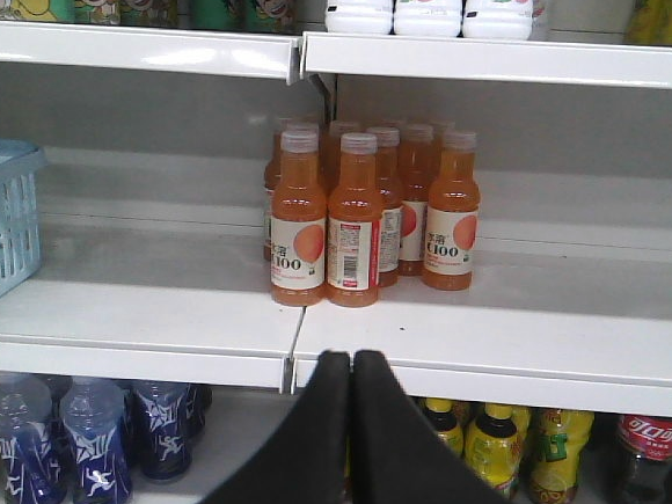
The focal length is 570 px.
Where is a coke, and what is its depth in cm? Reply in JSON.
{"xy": [648, 447], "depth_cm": 72.7}
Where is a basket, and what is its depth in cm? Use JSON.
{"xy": [12, 258], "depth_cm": 65.8}
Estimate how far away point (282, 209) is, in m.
0.634
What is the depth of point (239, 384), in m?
0.570
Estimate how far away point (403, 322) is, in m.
0.642
